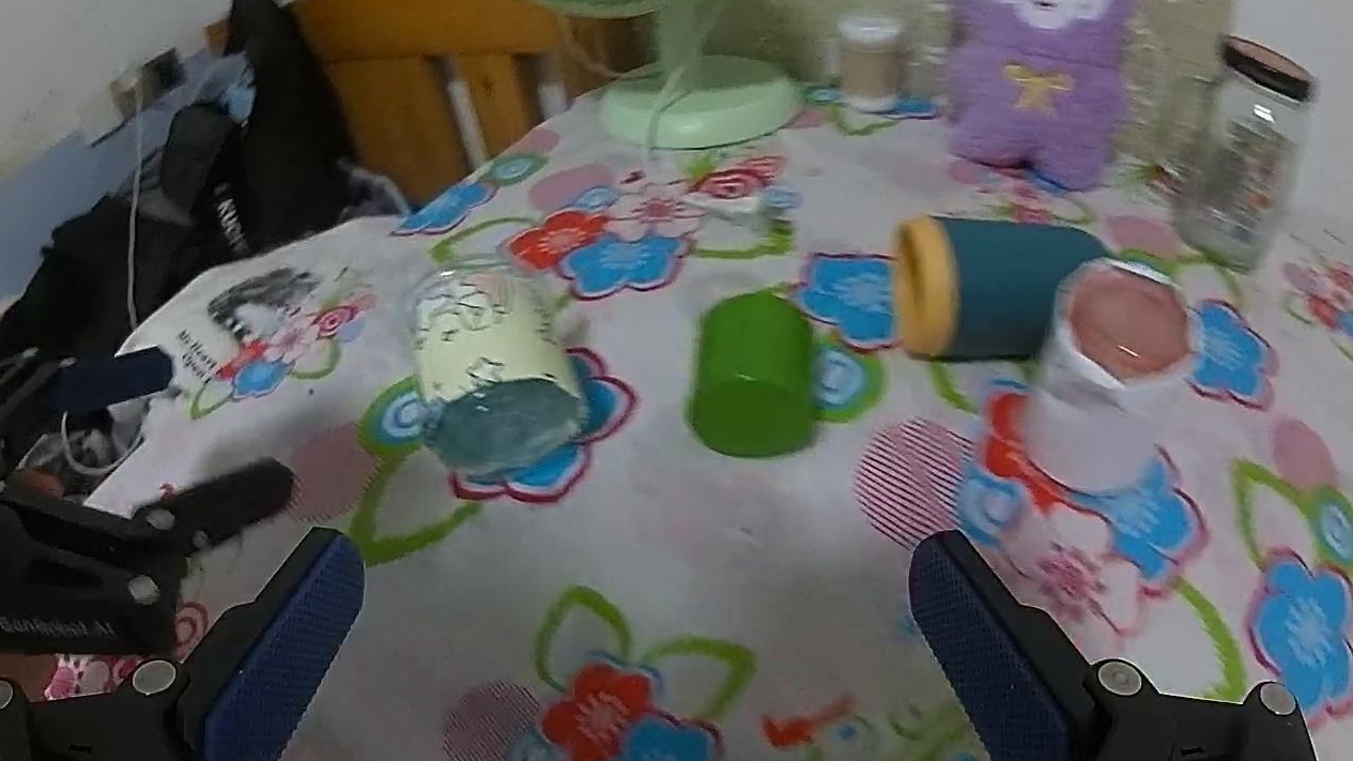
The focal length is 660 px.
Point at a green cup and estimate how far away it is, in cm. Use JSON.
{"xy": [755, 401], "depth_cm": 24.6}
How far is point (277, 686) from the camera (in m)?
0.074
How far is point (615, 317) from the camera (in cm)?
35.0
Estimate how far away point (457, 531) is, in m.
0.262
